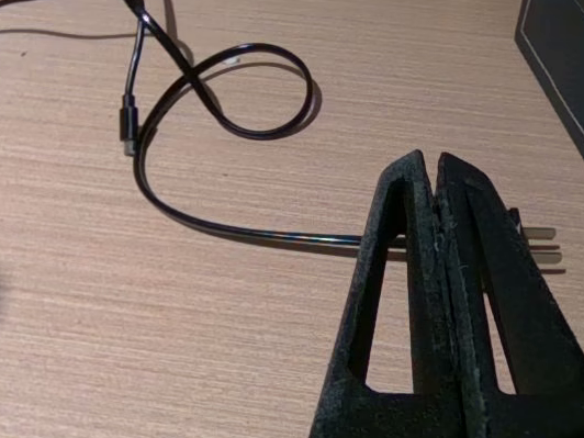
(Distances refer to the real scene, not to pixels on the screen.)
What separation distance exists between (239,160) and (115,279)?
0.274 feet

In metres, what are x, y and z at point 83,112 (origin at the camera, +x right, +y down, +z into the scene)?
(-0.105, -0.055, 0.374)

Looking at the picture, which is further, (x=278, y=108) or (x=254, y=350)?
(x=278, y=108)

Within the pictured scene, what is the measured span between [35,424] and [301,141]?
17.1 cm

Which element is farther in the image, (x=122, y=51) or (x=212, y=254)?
(x=122, y=51)

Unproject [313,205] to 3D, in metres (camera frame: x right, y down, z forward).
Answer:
(0.010, -0.006, 0.321)

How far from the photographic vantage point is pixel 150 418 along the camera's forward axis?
254 millimetres

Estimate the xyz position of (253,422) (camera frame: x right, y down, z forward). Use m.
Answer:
(-0.013, 0.070, 0.250)

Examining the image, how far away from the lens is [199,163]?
0.344 m

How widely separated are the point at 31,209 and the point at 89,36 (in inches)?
5.33

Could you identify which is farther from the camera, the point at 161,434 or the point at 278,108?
the point at 278,108

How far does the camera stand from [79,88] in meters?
0.388

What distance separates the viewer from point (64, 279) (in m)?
0.300

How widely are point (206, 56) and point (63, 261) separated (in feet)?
0.503

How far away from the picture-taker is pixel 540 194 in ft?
1.040

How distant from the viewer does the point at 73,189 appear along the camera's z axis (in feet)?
1.100

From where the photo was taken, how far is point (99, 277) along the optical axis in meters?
0.299

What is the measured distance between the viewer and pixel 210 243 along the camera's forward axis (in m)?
0.309

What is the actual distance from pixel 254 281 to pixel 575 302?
0.132 metres

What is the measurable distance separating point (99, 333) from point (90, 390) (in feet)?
0.081

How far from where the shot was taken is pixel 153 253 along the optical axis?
30.6 centimetres
